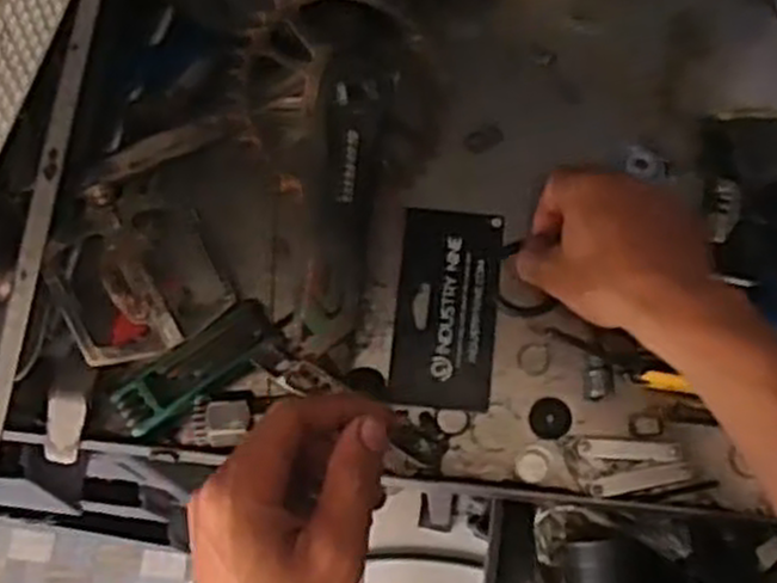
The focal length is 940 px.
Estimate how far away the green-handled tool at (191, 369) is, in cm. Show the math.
Edges: (119, 421), (271, 321)
Physical size parallel to the image plane ~ 11.1 cm
Apparent size = sqrt((271 - 119)**2 + (421 - 321)**2) = 182 px
Distance = focal length * physical size / apparent size = 940 * 11.1 / 182 = 57.3 cm
